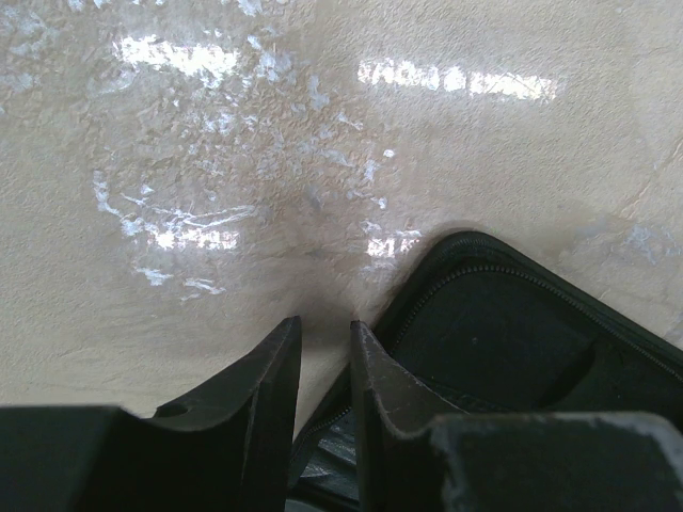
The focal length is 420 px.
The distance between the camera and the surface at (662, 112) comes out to 13.2 cm.
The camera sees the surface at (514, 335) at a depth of 15.2 cm.
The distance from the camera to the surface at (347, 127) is 12.6 cm.
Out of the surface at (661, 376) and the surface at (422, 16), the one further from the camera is the surface at (661, 376).
